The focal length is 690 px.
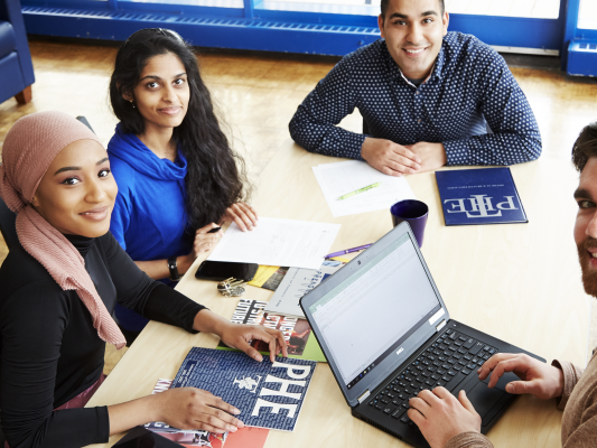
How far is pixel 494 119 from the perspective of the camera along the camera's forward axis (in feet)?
7.40

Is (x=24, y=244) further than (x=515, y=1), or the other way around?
(x=515, y=1)

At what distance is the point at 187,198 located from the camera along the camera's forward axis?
2.12 metres

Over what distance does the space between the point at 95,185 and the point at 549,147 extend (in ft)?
9.27

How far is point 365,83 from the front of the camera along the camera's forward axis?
2.35 m

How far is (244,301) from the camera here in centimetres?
163

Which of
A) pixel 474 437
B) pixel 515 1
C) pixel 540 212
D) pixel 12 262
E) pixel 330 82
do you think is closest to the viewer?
pixel 474 437

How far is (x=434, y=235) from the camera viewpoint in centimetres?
181

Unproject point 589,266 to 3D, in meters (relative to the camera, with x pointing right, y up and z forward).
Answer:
(0.51, -0.07, 1.20)

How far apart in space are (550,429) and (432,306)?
13.4 inches

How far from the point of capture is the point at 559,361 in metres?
1.33

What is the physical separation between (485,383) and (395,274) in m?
0.28

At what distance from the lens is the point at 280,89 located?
4.61m

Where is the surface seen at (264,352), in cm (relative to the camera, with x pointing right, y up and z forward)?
(-7, -27, 147)

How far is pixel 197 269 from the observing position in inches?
69.8

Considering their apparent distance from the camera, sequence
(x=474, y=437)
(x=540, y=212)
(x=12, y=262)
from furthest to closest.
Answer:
(x=540, y=212) → (x=12, y=262) → (x=474, y=437)

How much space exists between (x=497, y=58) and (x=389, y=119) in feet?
1.34

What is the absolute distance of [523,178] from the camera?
2045mm

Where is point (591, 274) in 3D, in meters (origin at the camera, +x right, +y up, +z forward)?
(0.52, -0.09, 1.20)

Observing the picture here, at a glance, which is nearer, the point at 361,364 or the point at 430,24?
the point at 361,364

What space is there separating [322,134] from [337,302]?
1.08m

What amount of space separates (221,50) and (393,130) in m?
3.13
